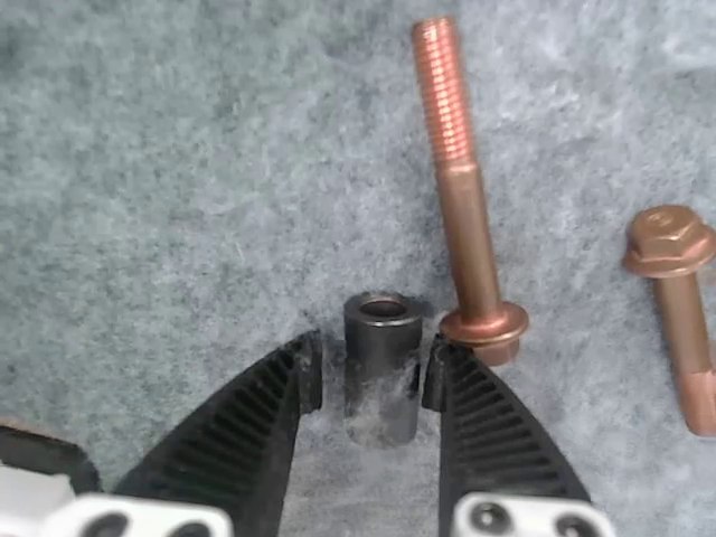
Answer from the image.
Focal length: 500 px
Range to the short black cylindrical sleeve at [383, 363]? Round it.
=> Somewhere near 11 cm.
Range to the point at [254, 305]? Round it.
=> Somewhere near 12 cm.
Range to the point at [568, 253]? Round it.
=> Somewhere near 13 cm.
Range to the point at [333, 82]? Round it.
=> Somewhere near 11 cm.
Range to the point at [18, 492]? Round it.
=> Somewhere near 12 cm.
